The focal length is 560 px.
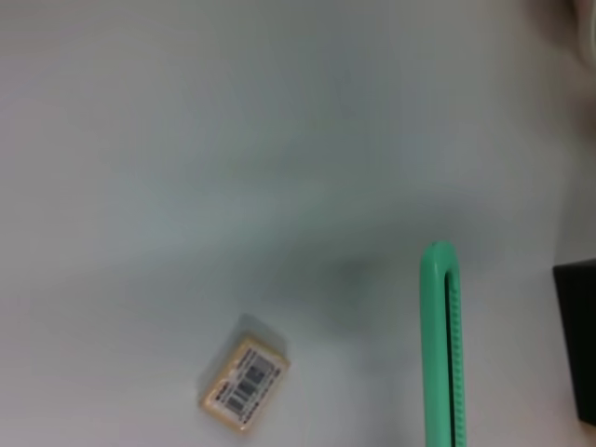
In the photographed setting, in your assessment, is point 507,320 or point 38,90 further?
point 507,320

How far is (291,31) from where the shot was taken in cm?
24.1

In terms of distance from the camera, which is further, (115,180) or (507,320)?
(507,320)

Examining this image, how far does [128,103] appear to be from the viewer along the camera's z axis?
225 millimetres

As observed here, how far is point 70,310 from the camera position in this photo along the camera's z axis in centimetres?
21.5

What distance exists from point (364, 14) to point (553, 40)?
92 millimetres

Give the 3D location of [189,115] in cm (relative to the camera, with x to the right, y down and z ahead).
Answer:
(-4.7, -4.4, 22.9)

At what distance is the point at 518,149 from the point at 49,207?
0.657 ft

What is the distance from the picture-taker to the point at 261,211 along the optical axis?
23.2 cm

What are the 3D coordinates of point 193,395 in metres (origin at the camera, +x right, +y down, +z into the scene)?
(-0.044, 0.067, 0.222)

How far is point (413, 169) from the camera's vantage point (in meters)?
0.25

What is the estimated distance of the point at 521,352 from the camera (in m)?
0.25

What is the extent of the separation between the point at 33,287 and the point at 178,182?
0.07m

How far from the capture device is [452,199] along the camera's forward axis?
250mm

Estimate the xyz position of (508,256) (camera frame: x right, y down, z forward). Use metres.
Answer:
(0.091, 0.014, 0.254)

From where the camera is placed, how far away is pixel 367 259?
0.788 feet

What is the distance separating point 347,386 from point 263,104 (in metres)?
0.12

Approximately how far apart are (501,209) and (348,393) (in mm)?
106

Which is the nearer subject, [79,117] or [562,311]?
[79,117]

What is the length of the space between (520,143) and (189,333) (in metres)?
0.17

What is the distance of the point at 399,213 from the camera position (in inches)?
9.63
